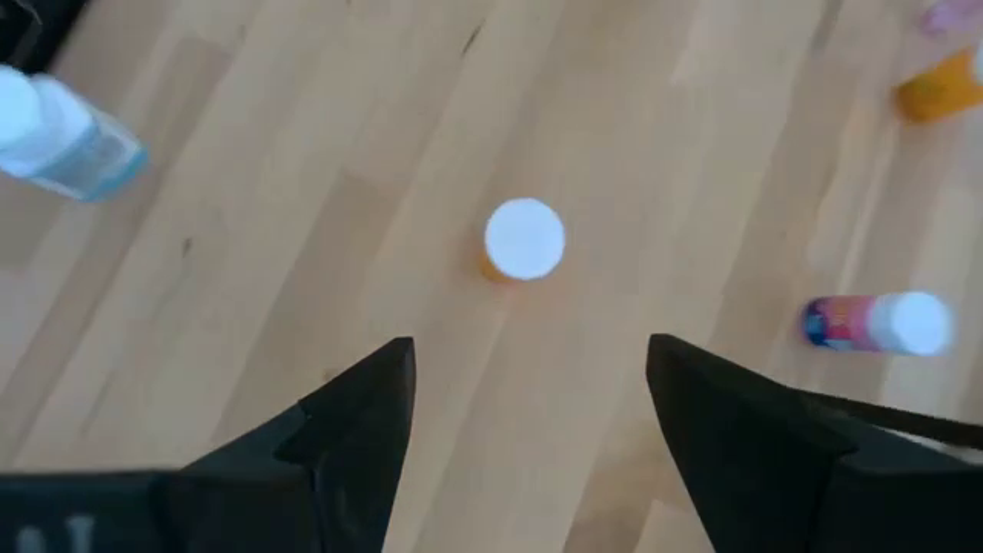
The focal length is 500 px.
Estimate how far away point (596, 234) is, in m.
0.328
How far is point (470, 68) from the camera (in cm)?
34.2
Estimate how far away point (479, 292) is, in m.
0.306
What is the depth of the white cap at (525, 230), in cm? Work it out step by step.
True size ~ 4.4 cm
Endpoints: (525, 198), (525, 278)
Size in pixels = 278 - 198 = 80 px
Depth = focal length * true size / size in pixels = 500 * 4.4 / 80 = 27.5 cm
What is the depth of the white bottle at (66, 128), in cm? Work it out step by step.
True size ~ 4.8 cm
Endpoints: (44, 186), (79, 97)
Size in pixels = sqrt((79 - 44)**2 + (186 - 97)**2) = 96 px
Depth = focal length * true size / size in pixels = 500 * 4.8 / 96 = 25.0 cm
